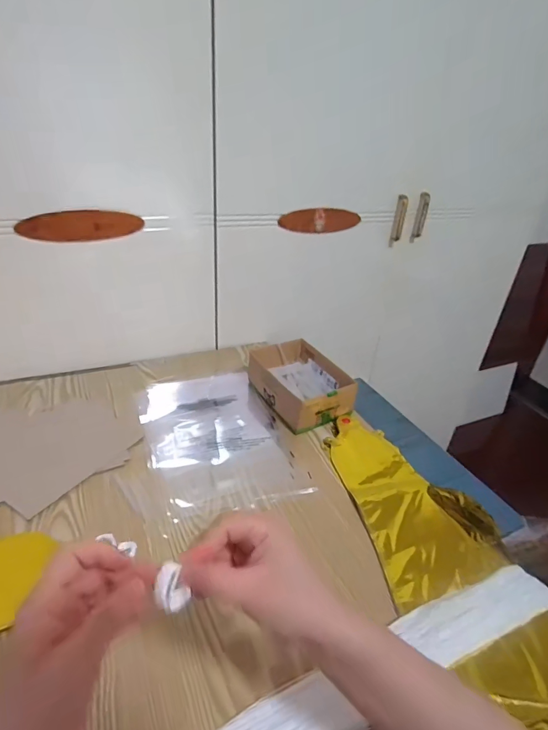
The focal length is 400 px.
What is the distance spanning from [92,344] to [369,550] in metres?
0.63

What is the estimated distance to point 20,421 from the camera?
663 mm

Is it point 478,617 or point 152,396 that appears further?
point 152,396

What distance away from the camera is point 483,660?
1.322 ft

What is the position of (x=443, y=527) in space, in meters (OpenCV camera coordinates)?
(0.229, 0.218, 0.538)

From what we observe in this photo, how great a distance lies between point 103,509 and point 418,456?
54.8cm

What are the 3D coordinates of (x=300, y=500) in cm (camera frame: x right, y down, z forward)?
(3.7, 19.2, 56.7)

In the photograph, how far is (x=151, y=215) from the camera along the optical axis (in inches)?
29.47

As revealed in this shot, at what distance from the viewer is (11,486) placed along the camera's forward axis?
1.793 ft

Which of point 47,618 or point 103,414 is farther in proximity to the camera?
point 103,414

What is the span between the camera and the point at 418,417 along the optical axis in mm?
1738

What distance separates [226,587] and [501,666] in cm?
34.4

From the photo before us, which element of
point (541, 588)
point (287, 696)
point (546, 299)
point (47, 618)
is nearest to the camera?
point (47, 618)

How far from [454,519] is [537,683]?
192 millimetres

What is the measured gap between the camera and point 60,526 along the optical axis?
19.69 inches

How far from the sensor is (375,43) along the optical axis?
506 mm

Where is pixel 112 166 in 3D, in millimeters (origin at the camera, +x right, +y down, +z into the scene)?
(-280, -344, 693)

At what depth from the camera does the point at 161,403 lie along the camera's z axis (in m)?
0.71

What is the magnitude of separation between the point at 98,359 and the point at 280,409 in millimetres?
400

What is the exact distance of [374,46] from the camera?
0.51 meters

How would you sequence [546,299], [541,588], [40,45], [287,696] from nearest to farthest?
[287,696] → [541,588] → [40,45] → [546,299]

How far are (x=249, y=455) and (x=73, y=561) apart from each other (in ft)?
1.29

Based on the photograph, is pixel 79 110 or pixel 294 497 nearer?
pixel 294 497
